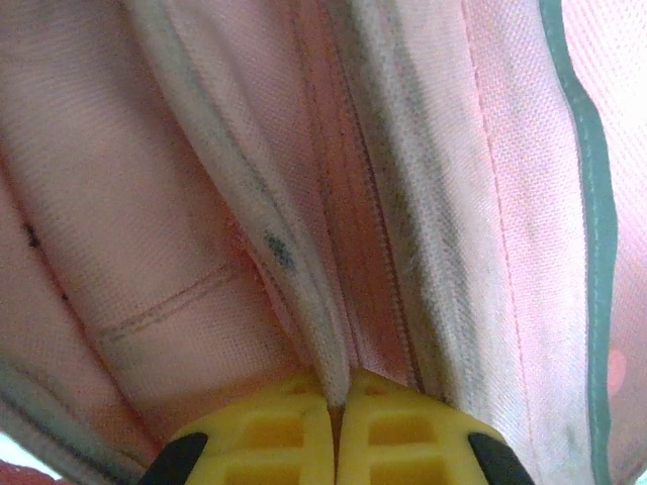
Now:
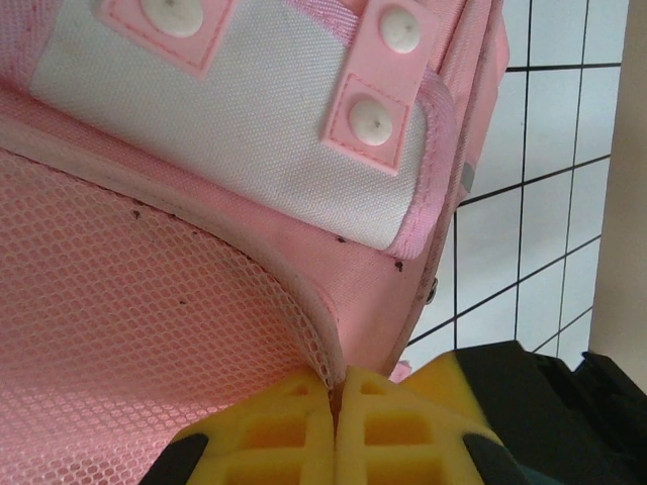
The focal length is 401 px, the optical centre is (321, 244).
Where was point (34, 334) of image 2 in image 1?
out of view
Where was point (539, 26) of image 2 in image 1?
out of view
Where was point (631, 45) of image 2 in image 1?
out of view
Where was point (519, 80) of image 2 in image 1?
out of view
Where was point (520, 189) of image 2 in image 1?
out of view
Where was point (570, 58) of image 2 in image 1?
out of view
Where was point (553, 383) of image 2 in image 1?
out of view
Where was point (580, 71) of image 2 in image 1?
out of view
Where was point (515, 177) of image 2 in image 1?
out of view
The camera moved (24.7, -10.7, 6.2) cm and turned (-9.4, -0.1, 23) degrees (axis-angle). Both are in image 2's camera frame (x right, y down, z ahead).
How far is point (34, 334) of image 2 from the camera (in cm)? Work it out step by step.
Match in image 1: out of view, so can't triangulate
Depth ≈ 8.1 cm
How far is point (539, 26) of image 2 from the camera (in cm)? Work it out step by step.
Match in image 1: out of view, so can't triangulate
Depth ≈ 33.9 cm
